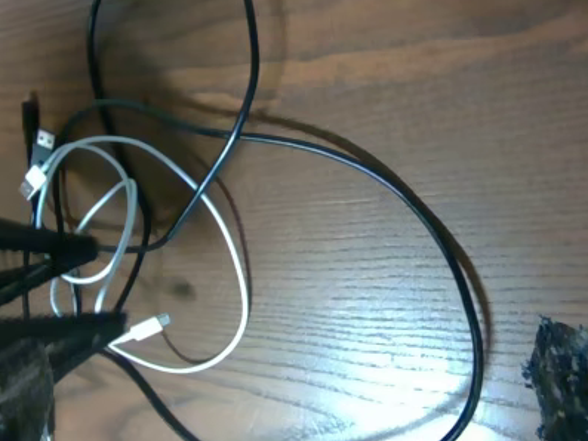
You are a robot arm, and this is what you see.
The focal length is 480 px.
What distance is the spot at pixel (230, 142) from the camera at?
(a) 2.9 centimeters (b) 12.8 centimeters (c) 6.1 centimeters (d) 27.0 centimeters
d
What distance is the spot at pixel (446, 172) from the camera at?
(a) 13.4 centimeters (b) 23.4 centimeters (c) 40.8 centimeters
b
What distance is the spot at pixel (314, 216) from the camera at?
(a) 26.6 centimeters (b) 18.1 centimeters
a
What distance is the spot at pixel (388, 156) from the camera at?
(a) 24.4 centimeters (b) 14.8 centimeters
a
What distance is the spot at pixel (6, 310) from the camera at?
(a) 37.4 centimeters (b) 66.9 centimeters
a
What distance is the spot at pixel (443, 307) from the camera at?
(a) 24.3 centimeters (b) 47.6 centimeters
a
